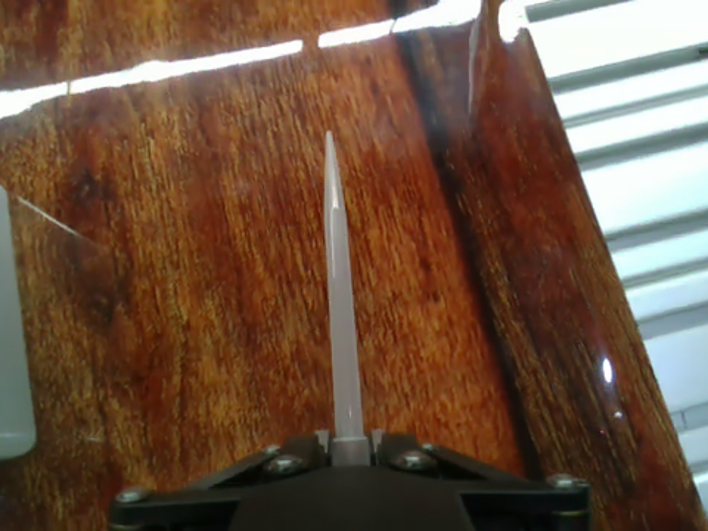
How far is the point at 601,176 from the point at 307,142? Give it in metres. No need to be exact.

Roughly 0.13m

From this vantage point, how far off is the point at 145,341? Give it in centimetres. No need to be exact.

Roughly 28cm

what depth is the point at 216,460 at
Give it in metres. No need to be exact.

Roughly 0.26m

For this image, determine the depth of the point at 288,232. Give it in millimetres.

Roughly 286mm

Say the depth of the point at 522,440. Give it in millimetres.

Roughly 263mm

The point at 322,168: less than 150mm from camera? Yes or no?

No

